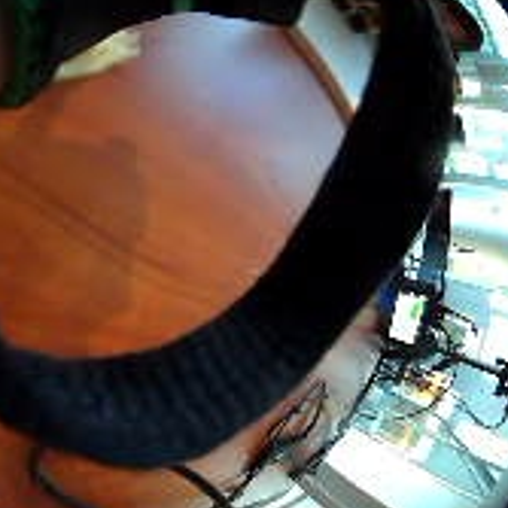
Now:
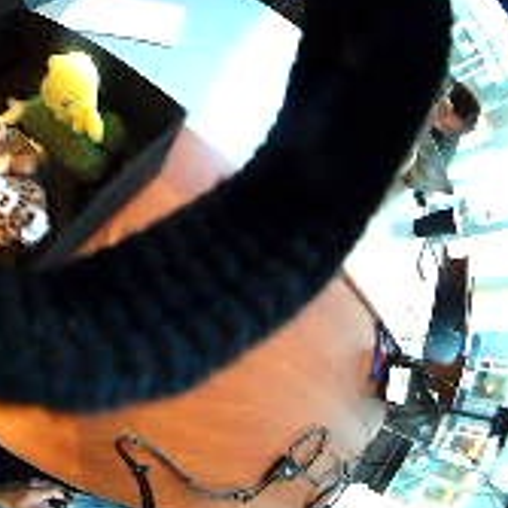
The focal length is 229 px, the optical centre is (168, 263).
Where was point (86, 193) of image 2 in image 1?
out of view
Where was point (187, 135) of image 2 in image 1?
out of view
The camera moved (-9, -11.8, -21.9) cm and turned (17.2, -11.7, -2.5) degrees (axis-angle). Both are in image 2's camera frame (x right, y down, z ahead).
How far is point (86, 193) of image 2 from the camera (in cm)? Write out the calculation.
In image 1: out of view, so can't triangulate
Estimated depth ≈ 29.3 cm
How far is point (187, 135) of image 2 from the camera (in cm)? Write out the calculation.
In image 1: out of view, so can't triangulate
Estimated depth ≈ 35.8 cm
